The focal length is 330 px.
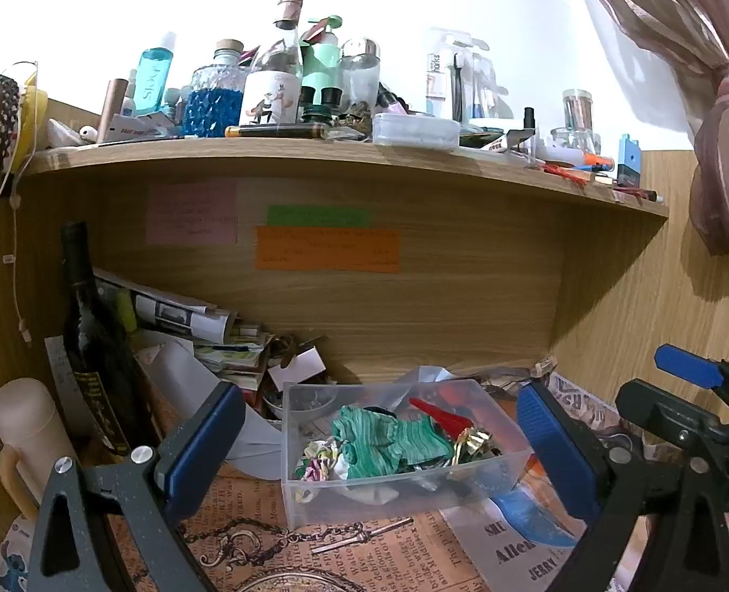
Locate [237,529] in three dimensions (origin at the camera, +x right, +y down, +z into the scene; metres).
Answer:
(-0.125, 0.225, 0.241)

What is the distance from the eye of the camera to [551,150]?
0.993 feet

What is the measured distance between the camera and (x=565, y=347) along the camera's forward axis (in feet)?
1.69

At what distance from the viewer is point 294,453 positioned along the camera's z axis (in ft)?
0.94

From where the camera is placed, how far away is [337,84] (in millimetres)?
309

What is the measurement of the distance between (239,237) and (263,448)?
0.28 metres

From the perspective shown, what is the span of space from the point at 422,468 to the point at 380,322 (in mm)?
255

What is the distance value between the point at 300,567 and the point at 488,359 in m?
0.46

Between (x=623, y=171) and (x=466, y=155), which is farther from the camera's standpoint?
(x=623, y=171)

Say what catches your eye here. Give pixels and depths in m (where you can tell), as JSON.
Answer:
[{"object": "green ribbed cloth", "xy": [386, 440], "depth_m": 0.291}, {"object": "cluttered shelf", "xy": [327, 159], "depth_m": 0.224}, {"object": "small floral scrap", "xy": [317, 462], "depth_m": 0.270}, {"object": "clear plastic bin", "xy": [408, 453]}, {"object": "newspaper-print table", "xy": [381, 576]}]

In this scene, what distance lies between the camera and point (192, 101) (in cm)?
23.5

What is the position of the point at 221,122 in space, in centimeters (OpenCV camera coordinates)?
(-12.9, -15.2, 24.2)

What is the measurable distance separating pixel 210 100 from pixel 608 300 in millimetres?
582

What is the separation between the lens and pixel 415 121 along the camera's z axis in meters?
0.21

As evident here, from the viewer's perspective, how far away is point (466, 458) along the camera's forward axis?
0.29 meters

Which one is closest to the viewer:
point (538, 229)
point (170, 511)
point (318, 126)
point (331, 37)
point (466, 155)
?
point (170, 511)

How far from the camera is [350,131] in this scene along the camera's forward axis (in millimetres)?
236

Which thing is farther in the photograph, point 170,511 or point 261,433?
point 261,433
